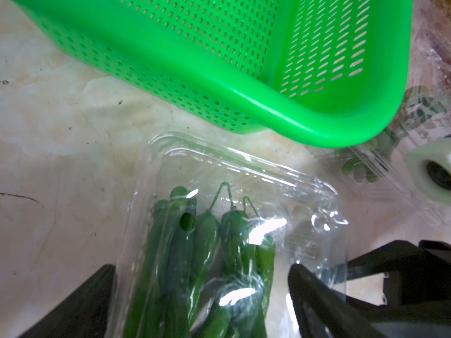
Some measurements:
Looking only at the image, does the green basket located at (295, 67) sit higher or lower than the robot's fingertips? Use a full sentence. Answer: The green basket located at (295, 67) is higher in the image.
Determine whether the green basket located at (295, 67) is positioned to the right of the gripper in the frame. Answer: Yes
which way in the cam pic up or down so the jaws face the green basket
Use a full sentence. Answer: For the jaws to point directly at the green basket, the camera frame direction is up.
